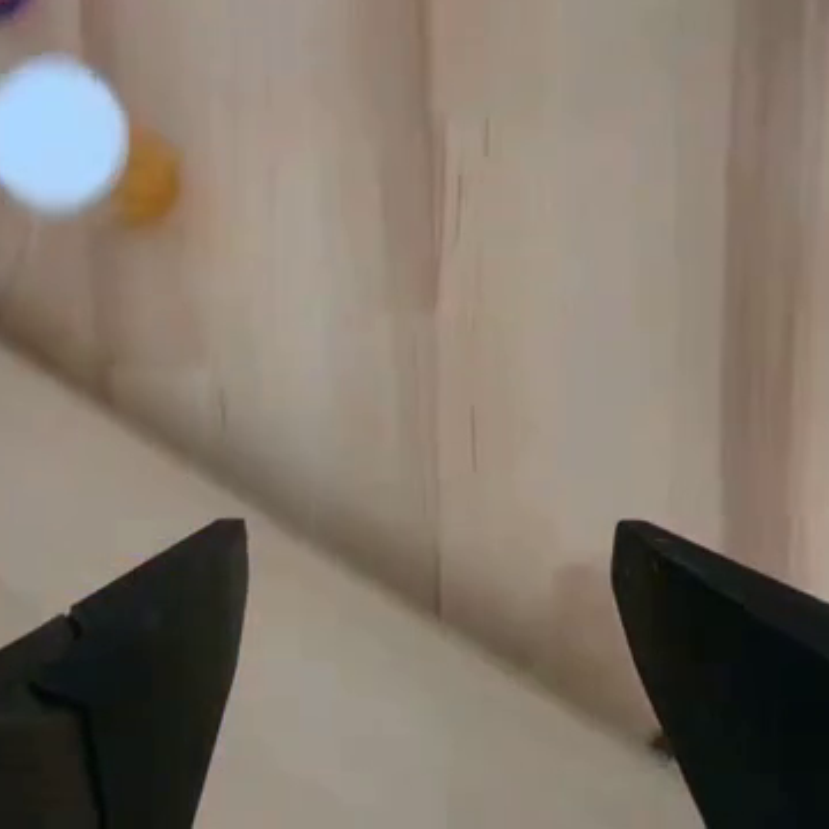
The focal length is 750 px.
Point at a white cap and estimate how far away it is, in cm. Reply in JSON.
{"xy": [54, 116], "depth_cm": 23.3}
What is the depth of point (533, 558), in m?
0.303
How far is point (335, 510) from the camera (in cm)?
30.6
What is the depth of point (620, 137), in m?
0.286
